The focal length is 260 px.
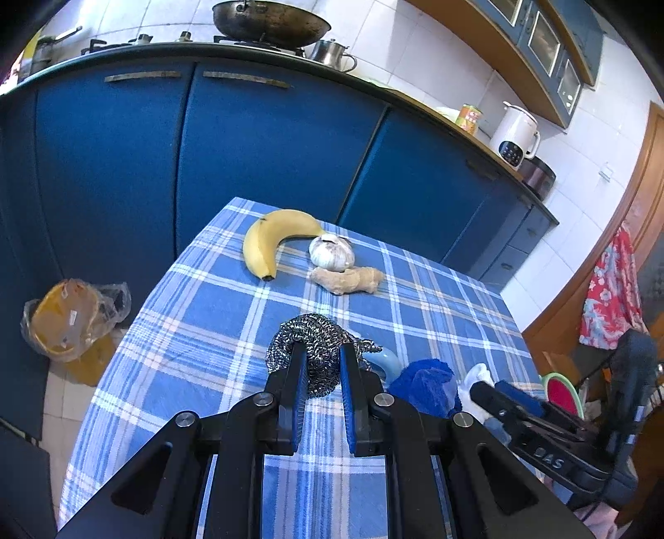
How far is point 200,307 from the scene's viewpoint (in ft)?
0.694

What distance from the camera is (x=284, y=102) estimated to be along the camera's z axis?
37.2 cm

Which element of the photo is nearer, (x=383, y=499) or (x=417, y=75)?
(x=383, y=499)

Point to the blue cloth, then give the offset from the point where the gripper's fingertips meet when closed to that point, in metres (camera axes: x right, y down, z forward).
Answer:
(423, 382), offset (0.082, 0.048, 0.062)

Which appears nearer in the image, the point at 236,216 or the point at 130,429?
the point at 130,429

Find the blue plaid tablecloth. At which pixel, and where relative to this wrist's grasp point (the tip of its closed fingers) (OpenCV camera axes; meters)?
[199, 332], offset (-0.106, 0.006, 0.063)

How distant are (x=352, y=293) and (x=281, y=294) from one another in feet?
0.277

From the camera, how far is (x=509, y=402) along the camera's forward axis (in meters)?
0.140

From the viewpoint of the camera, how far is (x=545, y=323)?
1021 mm

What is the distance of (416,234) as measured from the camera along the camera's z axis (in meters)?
0.724

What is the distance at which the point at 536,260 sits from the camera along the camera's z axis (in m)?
1.085

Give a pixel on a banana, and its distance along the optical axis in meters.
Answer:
[270,241], 0.276 meters

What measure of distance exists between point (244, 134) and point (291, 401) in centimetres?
46.7

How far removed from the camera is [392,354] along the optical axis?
0.219m

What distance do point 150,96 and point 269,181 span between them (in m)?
0.306

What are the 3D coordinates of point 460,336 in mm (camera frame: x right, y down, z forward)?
(181, 71, 305)

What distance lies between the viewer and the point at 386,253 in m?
0.393

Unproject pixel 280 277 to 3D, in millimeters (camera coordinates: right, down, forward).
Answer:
(-49, -7, 276)

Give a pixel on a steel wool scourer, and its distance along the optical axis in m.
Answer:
(311, 336), 0.128 m

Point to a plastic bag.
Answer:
(71, 315)

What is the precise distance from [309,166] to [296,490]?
51.9 cm

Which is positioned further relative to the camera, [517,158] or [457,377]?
[517,158]

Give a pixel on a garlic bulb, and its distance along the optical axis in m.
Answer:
[332,251], 0.294 m
